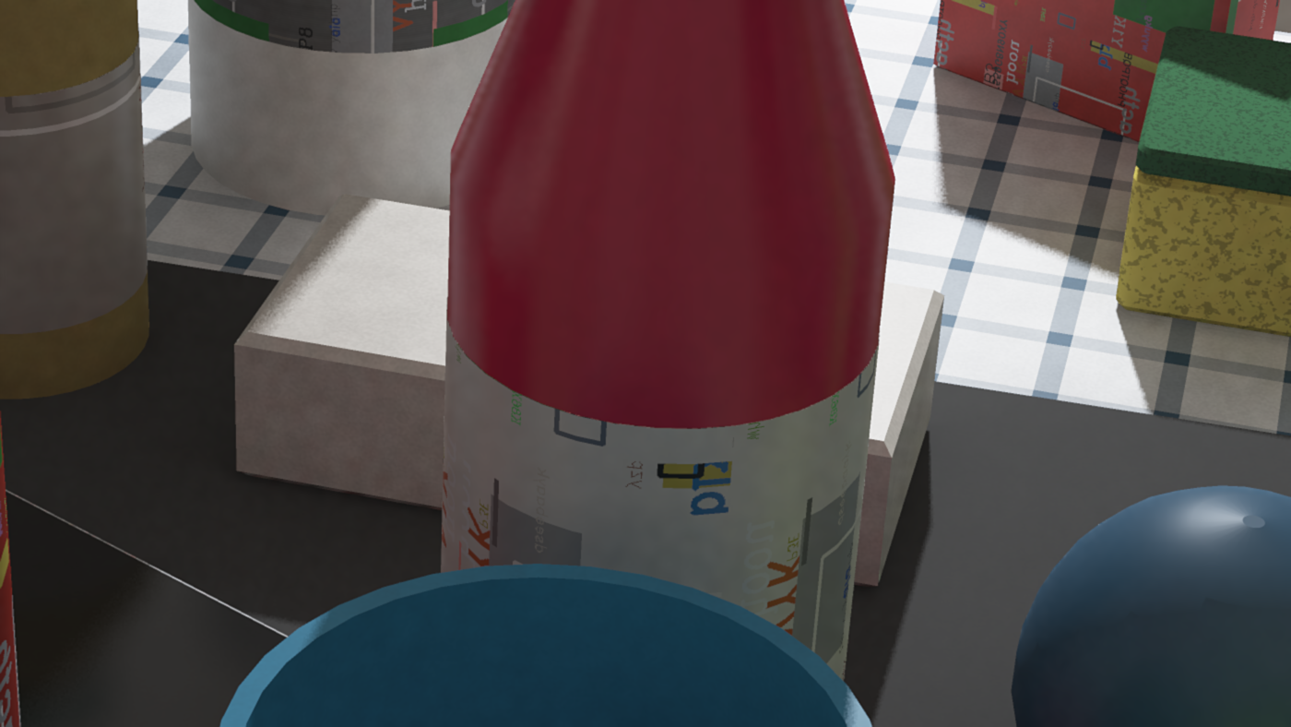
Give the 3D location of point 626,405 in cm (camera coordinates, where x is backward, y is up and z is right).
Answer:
(-40.6, -0.5, -0.2)

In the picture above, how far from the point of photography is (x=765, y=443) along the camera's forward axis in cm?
41.2

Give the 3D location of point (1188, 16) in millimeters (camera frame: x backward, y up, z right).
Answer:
(-719, 80, 125)

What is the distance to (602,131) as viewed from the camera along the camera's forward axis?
393 millimetres

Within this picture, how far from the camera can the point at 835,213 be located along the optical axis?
0.40 m

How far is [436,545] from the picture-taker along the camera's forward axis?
0.58 meters

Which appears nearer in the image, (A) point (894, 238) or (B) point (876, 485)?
(B) point (876, 485)

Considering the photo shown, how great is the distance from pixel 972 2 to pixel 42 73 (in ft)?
0.85

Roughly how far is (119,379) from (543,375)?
23.8cm

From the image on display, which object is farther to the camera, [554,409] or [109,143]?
[109,143]

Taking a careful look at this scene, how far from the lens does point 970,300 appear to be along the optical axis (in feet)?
2.21

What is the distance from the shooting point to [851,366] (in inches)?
16.44

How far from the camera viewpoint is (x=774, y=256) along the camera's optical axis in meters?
0.40

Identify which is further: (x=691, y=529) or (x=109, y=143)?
(x=109, y=143)

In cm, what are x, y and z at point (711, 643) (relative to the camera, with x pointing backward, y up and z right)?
(-39.5, -3.5, 0.8)

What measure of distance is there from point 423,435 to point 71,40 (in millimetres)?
99

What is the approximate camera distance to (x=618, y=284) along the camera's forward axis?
39.7 cm

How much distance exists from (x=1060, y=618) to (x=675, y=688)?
4.13 inches

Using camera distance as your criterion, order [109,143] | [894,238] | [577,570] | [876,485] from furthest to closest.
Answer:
[894,238] > [109,143] > [876,485] > [577,570]

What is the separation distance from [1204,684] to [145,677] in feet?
0.59

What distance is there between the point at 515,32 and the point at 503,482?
6.1 cm

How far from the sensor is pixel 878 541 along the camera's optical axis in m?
0.57

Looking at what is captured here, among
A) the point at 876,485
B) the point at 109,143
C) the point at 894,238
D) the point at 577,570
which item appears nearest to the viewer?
the point at 577,570
